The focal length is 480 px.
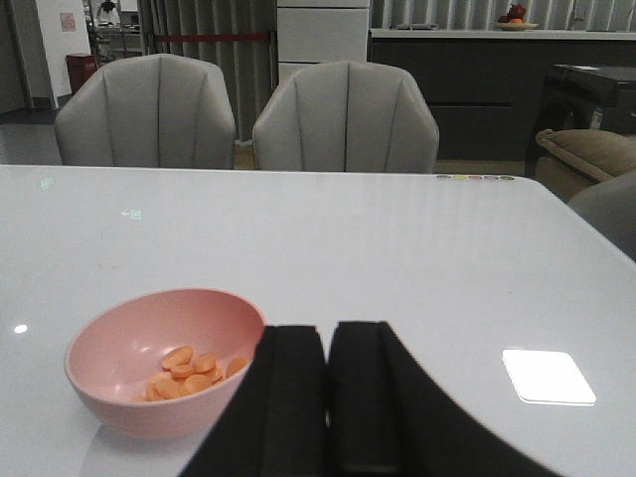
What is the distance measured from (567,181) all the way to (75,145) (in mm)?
1302

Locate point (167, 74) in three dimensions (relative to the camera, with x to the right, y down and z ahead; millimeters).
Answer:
(-406, -405, 1288)

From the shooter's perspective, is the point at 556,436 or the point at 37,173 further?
the point at 37,173

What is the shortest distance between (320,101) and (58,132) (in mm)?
652

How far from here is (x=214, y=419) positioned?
12.70 inches

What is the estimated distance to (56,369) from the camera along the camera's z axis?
1.326 ft

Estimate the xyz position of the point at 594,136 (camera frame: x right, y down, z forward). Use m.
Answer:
(0.754, -0.253, 1.358)

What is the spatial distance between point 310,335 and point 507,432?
294 millimetres

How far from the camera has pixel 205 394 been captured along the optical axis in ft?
0.99

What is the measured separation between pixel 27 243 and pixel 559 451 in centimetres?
62.7

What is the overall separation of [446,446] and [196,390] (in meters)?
0.32

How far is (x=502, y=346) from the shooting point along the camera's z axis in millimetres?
433

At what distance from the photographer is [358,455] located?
0.256 ft

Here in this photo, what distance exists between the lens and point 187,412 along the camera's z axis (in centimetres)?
30.4

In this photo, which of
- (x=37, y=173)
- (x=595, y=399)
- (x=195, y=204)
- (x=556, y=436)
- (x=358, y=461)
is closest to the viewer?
(x=358, y=461)

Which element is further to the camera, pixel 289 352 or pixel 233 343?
pixel 233 343

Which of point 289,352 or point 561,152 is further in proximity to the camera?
point 561,152

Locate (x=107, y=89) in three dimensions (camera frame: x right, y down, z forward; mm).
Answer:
(-549, -354, 1258)

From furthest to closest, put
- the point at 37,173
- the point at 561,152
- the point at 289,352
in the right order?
the point at 561,152 > the point at 37,173 > the point at 289,352

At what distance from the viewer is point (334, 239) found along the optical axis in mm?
637

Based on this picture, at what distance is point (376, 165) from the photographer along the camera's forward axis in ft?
4.12

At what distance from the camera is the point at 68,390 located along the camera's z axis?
0.38 meters

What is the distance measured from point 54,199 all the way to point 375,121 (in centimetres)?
75.9
